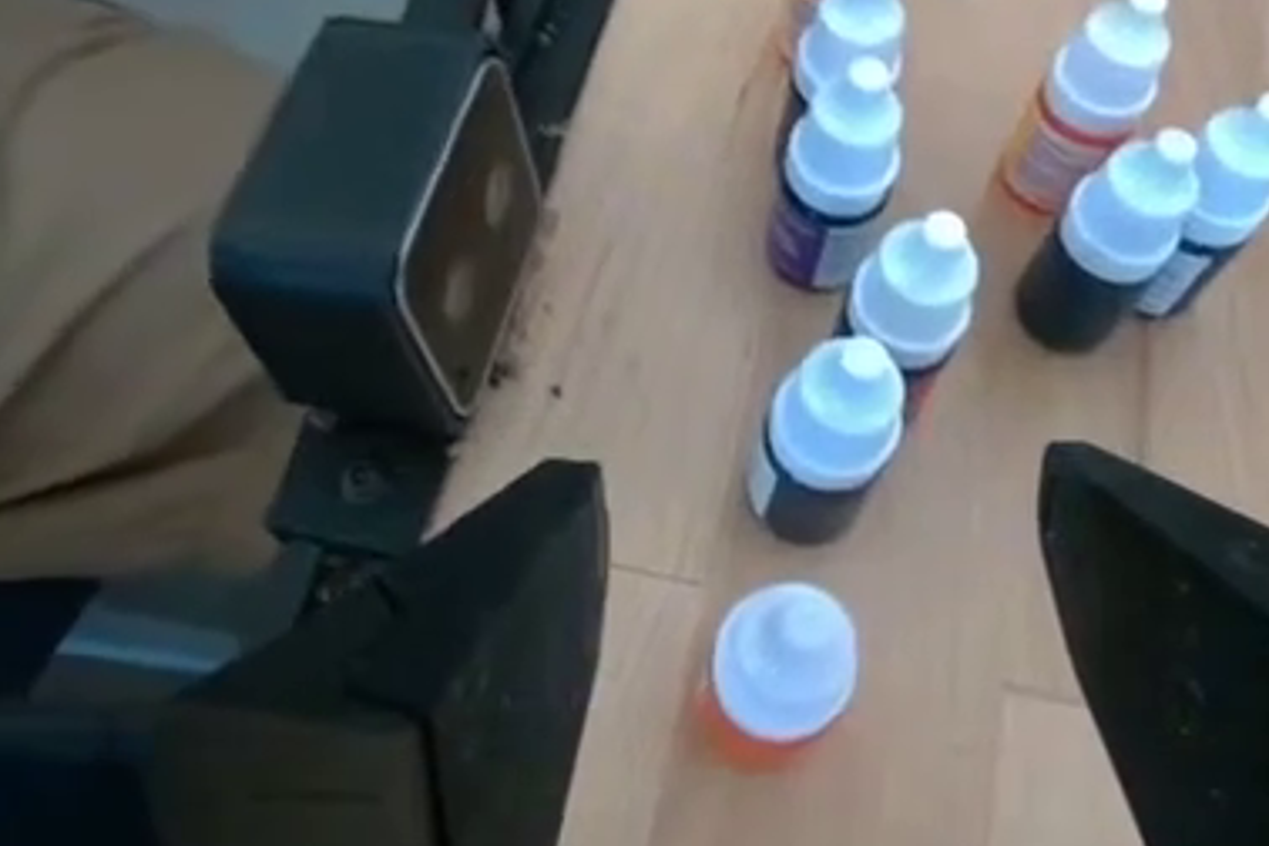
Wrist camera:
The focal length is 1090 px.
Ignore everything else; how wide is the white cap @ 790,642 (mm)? From the image, the width of the white cap @ 790,642 is estimated at 17 millimeters.
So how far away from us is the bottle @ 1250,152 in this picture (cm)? Relative to the camera, the bottle @ 1250,152 sits at a depth of 16.7 centimeters.
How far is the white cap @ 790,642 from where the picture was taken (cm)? From the viewpoint of this photo, the white cap @ 790,642 is 12.3 centimeters away.
